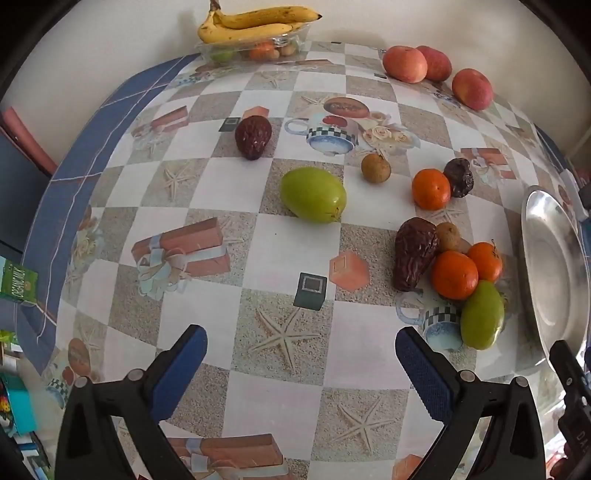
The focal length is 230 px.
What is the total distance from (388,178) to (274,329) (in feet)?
0.540

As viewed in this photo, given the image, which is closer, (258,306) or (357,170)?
(258,306)

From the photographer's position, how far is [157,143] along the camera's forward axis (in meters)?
0.216

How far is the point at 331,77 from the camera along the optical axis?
241mm

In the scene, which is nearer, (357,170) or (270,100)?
(357,170)

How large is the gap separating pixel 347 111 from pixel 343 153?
0.071 m

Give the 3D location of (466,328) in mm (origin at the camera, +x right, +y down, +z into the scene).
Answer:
(124, 51, 129)

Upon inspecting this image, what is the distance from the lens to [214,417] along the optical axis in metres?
0.132

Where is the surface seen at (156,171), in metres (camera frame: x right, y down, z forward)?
(-0.158, -0.097, 0.202)

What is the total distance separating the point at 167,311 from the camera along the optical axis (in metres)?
0.158

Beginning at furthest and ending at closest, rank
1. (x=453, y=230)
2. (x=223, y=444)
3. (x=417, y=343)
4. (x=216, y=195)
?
(x=216, y=195), (x=453, y=230), (x=223, y=444), (x=417, y=343)

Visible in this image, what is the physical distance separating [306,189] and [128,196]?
202mm

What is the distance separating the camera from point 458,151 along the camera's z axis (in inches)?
7.87

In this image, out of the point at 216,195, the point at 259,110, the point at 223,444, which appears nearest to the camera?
the point at 223,444

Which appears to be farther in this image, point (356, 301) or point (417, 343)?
point (356, 301)

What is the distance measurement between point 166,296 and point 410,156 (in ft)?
0.872

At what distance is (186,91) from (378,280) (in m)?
0.378

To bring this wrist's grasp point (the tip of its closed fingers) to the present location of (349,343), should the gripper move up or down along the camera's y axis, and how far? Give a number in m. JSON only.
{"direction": "down", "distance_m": 0.024}

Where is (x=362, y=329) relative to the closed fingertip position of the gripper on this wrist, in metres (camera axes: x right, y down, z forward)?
(0.045, 0.014, 0.020)

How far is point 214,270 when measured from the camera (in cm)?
16.6

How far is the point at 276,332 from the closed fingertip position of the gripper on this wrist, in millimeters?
31

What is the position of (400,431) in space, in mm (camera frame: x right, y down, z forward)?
(78, 132, 124)

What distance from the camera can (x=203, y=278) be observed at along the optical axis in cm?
16.5

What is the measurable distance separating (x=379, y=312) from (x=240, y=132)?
0.193m

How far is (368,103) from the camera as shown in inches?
8.68

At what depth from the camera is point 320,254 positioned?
16.9 cm

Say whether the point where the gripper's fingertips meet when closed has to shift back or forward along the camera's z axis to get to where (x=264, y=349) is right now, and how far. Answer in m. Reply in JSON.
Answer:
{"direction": "forward", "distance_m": 0.019}
